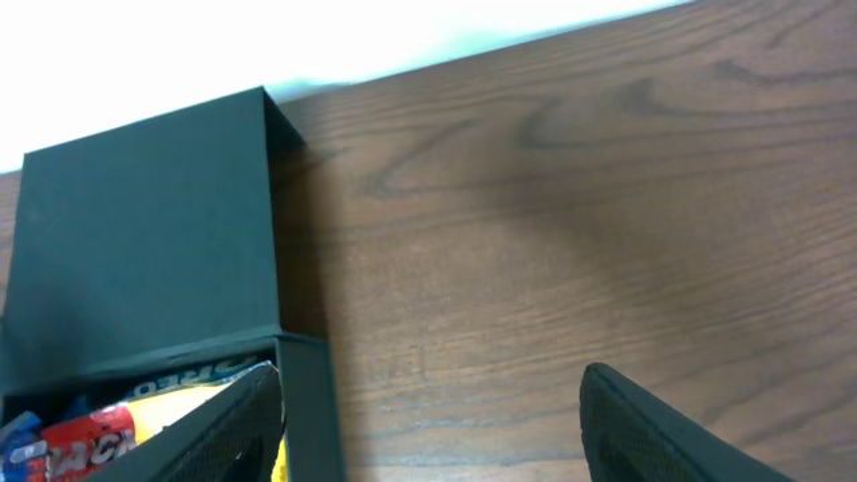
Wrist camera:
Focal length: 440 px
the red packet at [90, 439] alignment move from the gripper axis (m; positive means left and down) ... (+0.224, +0.170)
